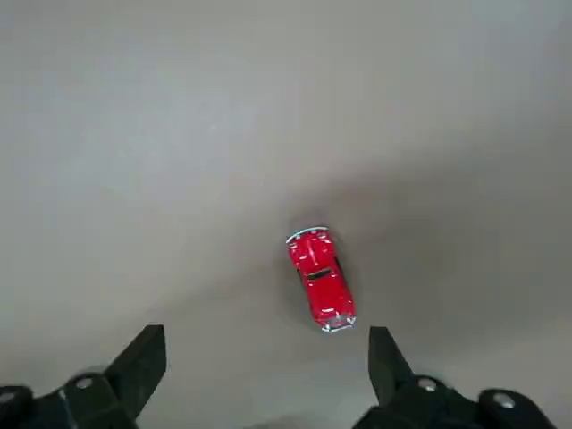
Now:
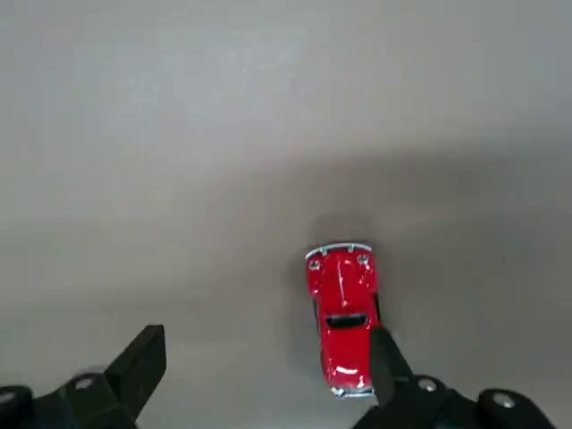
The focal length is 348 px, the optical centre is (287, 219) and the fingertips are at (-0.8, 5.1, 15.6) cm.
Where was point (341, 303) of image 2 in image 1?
[314, 264]
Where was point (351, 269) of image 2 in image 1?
[317, 243]
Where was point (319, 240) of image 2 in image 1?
[293, 231]
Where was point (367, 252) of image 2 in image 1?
[325, 231]
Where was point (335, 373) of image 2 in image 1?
[319, 312]
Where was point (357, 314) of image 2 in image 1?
[324, 269]
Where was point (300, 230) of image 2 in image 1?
[279, 227]
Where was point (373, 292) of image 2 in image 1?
[333, 255]
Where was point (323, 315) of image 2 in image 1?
[304, 275]
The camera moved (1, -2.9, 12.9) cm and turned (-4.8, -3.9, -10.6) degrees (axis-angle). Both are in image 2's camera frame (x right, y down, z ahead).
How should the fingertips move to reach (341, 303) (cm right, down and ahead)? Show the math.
Same point in image 1: (314, 264)
Lens distortion: small
With the camera's turn undone = (314, 264) rotated by (4.8, 3.9, 10.6) degrees = (331, 241)
Parallax in y = 241 - 303 = -62 px
Pixels from centre = 241 - 219 = 22 px
Depth = (focal length × move down - pixels from centre × move ahead) / parallax = (348 × (-2.9) - 22 × 12.9) / (-62) = (-1009.2 - 283.8) / (-62) = -1293 / (-62) = 20.9 cm
Right of the camera = (x - centre x) × depth / focal length = (341 - 287) × 20.9 / 348 = 3.2 cm
Down from the camera = (y - centre y) × depth / focal length = (303 - 219) × 20.9 / 348 = 5.0 cm
Offset = (right, down, depth) - fingertips = (3.2, 5.0, 20.9) - (-0.8, 5.1, 15.6) = (4.0, -0.1, 5.3) cm
Between the fingers? no
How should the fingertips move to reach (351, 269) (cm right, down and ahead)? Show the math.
Same point in image 1: (317, 243)
Lens distortion: small
With the camera's turn undone = (317, 243) rotated by (4.8, 3.9, 10.6) degrees = (339, 221)
Parallax in y = 221 - 269 = -48 px
Pixels from centre = 221 - 219 = 2 px
Depth = (focal length × move down - pixels from centre × move ahead) / parallax = (348 × (-2.9) - 2 × 12.9) / (-48) = (-1009.2 - 25.8) / (-48) = -1035 / (-48) = 21.6 cm
Right of the camera = (x - centre x) × depth / focal length = (351 - 287) × 21.6 / 348 = 4.0 cm
Down from the camera = (y - centre y) × depth / focal length = (269 - 219) × 21.6 / 348 = 3.1 cm
Offset = (right, down, depth) - fingertips = (4.0, 3.1, 21.6) - (-0.8, 5.1, 15.6) = (4.8, -2.0, 6.0) cm
Between the fingers? no
